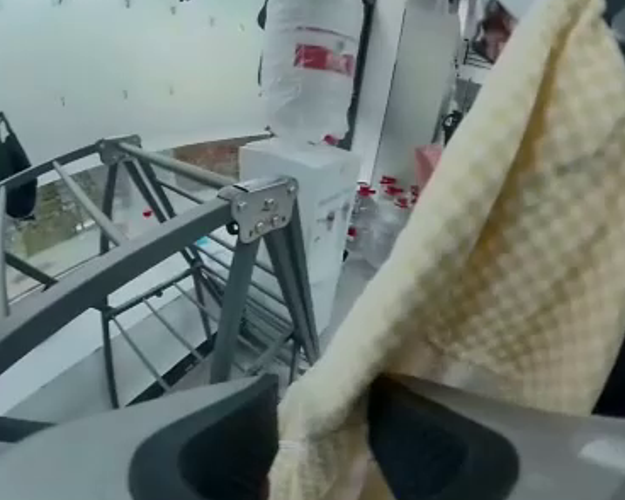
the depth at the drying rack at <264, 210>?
25 cm
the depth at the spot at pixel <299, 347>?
56 cm
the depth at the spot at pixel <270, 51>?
56 cm
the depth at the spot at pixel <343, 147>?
223 cm
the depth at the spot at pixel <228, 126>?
113 cm
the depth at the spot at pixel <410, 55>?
163 cm
